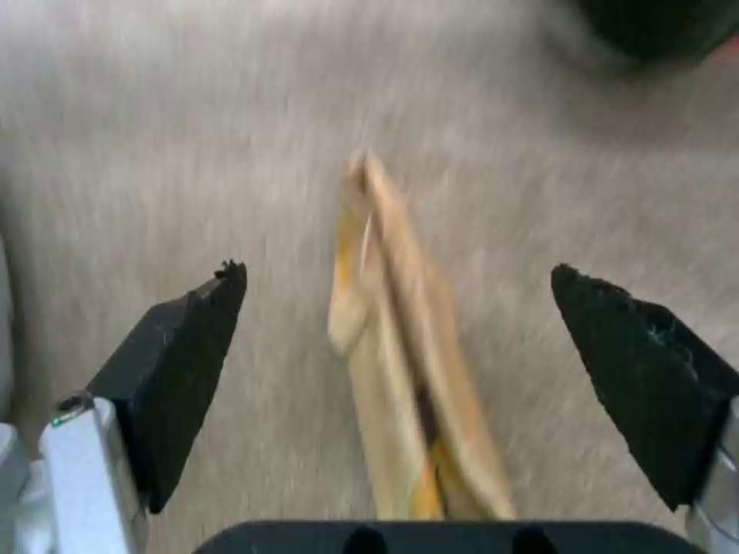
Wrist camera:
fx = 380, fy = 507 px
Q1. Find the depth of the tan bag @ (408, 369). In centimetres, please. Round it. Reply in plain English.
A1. The range from the camera to the tan bag @ (408, 369) is 18cm.

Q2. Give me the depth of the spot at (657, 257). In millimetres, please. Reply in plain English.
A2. The camera is separated from the spot at (657, 257) by 247mm.

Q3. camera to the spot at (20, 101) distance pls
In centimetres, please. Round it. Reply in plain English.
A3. The camera is separated from the spot at (20, 101) by 29cm.

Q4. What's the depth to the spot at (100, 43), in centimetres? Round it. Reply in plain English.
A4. The distance between the lens and the spot at (100, 43) is 32cm.

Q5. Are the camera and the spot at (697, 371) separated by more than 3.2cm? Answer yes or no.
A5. yes

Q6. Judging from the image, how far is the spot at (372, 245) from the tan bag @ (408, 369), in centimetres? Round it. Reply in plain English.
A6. Straight-line distance, the spot at (372, 245) to the tan bag @ (408, 369): 5cm.

